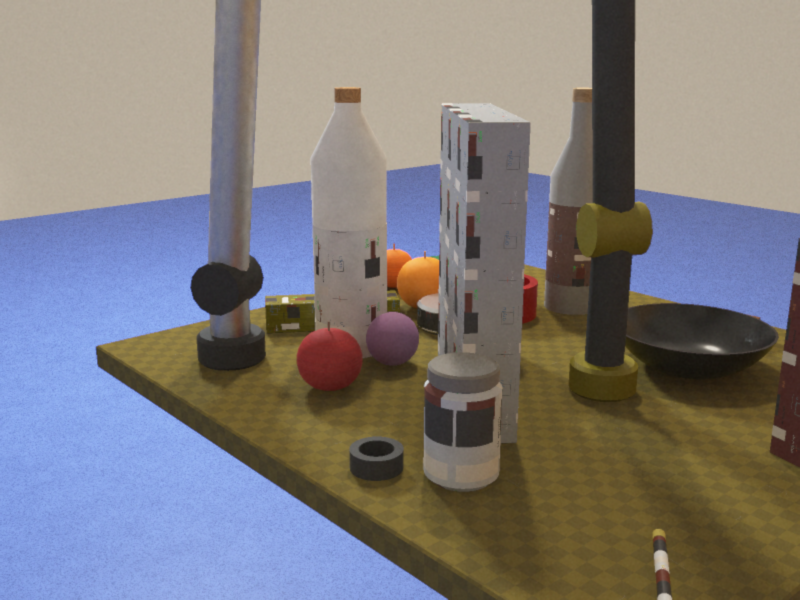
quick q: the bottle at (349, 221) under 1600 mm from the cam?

Yes.

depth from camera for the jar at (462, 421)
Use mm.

717 mm.

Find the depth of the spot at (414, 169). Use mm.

6861 mm.

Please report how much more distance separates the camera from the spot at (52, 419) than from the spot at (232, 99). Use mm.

1504 mm.

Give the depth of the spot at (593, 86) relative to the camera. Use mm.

880 mm.

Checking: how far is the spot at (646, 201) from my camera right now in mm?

5571 mm.

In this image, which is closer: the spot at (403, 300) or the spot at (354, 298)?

The spot at (354, 298).

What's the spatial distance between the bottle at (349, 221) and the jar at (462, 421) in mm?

353 mm.

